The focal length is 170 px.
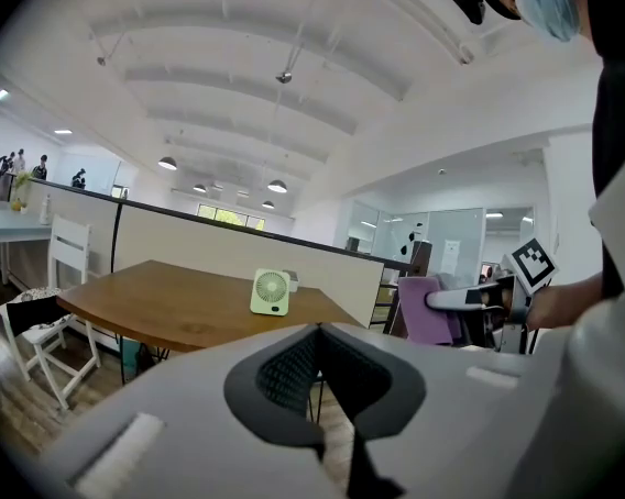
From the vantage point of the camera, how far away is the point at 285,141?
3.955 meters

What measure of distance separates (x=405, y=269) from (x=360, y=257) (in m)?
0.636

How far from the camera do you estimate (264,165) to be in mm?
5018

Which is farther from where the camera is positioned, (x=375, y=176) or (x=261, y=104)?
(x=261, y=104)

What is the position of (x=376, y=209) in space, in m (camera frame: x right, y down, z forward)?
(1.815, -1.137, 4.407)

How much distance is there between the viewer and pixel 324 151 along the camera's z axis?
4.203 m

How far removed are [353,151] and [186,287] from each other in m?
3.779

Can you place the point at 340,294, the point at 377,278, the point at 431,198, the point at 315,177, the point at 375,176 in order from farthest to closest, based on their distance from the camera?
the point at 315,177
the point at 431,198
the point at 375,176
the point at 377,278
the point at 340,294

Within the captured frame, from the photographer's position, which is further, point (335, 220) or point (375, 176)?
point (335, 220)

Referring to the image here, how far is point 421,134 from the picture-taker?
64.03 inches

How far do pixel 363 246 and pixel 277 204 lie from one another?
3407 mm

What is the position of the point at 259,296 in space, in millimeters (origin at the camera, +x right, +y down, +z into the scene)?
(-187, 164, 560)

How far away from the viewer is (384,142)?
2330mm

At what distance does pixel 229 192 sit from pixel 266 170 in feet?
4.876

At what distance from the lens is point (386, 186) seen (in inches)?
101.12

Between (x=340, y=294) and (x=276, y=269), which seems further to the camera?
(x=340, y=294)

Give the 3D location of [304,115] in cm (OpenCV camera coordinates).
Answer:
(-20.8, -291.2, 301.6)

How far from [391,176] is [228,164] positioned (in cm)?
505.4

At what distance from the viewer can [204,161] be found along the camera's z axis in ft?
15.064

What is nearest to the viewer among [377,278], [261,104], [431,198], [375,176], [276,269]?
[276,269]

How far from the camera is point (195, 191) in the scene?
4927 mm

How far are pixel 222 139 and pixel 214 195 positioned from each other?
2.004 meters

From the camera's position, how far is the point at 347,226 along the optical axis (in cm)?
397.7
